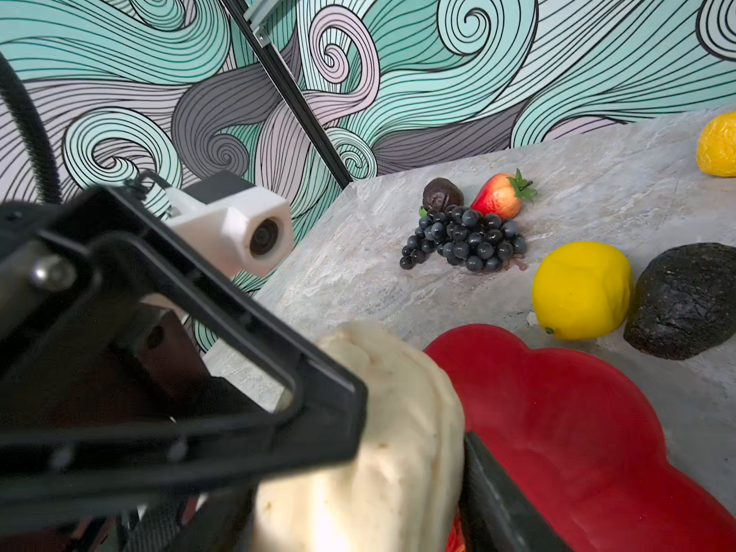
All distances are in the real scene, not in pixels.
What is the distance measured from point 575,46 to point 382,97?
333 mm

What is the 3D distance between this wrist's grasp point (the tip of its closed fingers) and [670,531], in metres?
0.175

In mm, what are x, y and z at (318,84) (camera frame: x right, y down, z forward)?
(-114, -409, 701)

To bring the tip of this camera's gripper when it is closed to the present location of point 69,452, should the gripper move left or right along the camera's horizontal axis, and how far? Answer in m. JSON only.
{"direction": "left", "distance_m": 0.042}

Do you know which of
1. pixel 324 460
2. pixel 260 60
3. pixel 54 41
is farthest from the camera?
pixel 260 60

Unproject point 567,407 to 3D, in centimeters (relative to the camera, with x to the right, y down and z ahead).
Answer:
(13.6, 8.4, 21.5)

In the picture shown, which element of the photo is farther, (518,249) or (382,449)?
(518,249)

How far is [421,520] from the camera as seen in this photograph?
0.221 feet

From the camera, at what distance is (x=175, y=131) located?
0.598 m

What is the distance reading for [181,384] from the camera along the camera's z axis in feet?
0.408

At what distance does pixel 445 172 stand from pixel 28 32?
0.693 meters

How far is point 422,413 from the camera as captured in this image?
0.077 meters

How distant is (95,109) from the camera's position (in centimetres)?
51.8

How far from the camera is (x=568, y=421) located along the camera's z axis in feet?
0.705

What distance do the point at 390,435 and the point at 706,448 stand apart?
23.6cm

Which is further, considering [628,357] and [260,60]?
[260,60]

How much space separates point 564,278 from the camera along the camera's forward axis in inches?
9.79

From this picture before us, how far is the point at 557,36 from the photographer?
0.416 metres

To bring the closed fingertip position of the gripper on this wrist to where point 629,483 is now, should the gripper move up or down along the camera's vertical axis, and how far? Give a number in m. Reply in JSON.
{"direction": "down", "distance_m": 0.059}

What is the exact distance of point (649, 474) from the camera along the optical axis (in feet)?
0.541

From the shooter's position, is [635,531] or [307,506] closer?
[307,506]

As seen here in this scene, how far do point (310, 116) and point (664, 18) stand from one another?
64.5 centimetres

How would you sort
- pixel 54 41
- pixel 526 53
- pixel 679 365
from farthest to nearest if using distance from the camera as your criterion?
1. pixel 54 41
2. pixel 526 53
3. pixel 679 365

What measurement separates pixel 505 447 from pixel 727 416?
131mm

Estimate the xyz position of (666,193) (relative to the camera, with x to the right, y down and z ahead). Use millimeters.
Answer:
(300, -78, 315)

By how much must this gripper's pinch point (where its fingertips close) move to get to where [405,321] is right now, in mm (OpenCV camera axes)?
(50, 3, 292)

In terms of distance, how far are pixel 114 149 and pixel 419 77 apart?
55.8 centimetres
